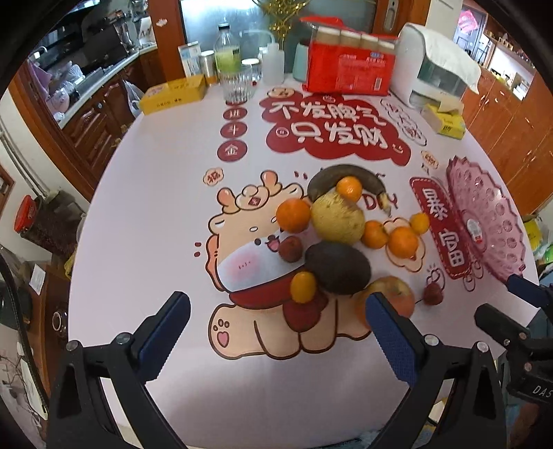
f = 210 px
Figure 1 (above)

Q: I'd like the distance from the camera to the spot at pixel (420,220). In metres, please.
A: Around 0.271 meters.
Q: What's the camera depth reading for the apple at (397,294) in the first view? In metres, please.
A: Around 0.198 meters.
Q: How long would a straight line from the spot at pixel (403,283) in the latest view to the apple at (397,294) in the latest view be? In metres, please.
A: Around 0.023 meters.
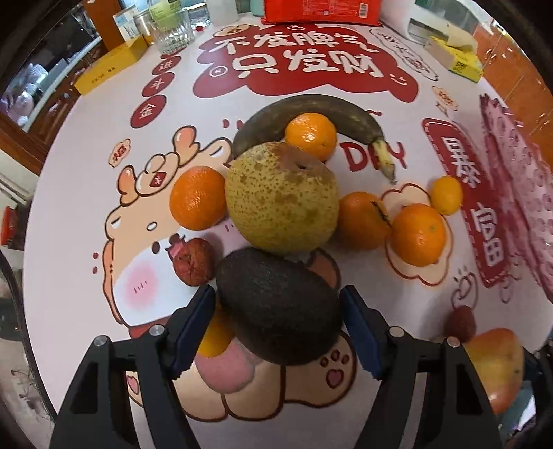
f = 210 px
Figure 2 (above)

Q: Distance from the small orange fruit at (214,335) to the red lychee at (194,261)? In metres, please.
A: Around 0.048 meters.
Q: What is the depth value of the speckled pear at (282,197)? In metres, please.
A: Around 0.099 meters.
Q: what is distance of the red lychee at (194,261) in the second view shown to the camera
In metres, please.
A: Around 0.125 meters.
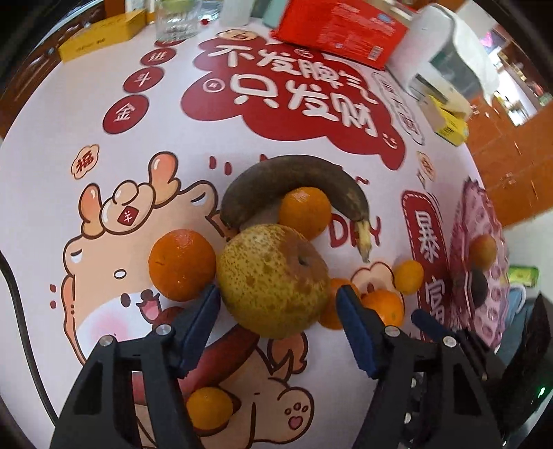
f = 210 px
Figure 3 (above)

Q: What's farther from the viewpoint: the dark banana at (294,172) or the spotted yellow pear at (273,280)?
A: The dark banana.
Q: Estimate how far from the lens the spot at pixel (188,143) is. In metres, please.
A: Around 0.170 meters.
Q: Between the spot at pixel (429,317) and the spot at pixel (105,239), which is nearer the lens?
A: The spot at pixel (105,239).
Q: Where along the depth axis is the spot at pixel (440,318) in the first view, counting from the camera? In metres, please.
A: Around 0.226 meters.
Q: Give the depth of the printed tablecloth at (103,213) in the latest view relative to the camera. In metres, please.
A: Around 0.132 meters.
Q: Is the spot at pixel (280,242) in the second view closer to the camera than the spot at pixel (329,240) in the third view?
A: Yes.
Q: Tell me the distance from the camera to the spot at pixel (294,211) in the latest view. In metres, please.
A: Around 0.145 meters.
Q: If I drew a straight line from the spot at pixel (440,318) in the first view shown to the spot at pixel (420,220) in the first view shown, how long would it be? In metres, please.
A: Around 0.154 meters.
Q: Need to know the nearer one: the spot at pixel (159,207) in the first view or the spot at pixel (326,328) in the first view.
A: The spot at pixel (326,328) in the first view.
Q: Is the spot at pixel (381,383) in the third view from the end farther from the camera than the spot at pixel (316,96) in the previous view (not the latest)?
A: Yes.
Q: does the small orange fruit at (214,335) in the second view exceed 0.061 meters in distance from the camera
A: Yes.
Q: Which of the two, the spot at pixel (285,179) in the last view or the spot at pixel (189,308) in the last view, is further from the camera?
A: The spot at pixel (285,179) in the last view.
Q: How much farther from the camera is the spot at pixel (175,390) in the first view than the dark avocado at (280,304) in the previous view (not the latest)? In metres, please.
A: 0.097 meters.
